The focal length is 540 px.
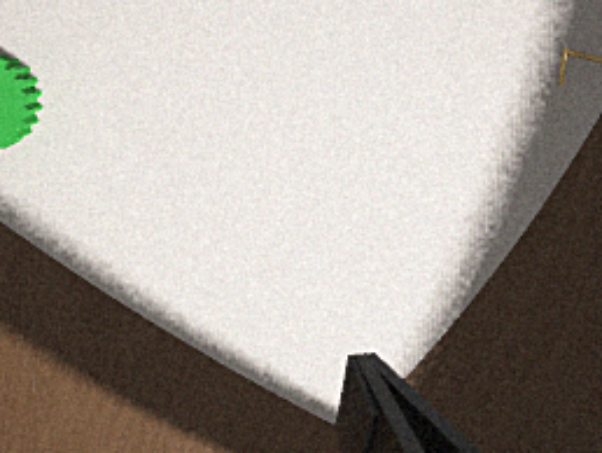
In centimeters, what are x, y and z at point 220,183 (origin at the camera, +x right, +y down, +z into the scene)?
(-3.9, -2.1, 26.2)

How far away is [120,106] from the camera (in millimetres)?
243

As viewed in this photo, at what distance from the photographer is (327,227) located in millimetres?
279

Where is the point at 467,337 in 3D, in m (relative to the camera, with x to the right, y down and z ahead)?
(0.101, 0.067, 0.316)

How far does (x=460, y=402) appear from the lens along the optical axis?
0.333 metres

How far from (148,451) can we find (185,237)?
0.479ft

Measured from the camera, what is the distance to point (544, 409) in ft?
1.151

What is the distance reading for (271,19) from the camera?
24.1 cm

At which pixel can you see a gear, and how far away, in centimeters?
(3,94), 21.2 centimeters

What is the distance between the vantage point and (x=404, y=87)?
0.262 m

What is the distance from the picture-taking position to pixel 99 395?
0.959 feet

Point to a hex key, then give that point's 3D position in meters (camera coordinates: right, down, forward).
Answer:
(586, 57), at (0.165, -0.088, 0.270)

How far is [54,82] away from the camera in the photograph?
234mm
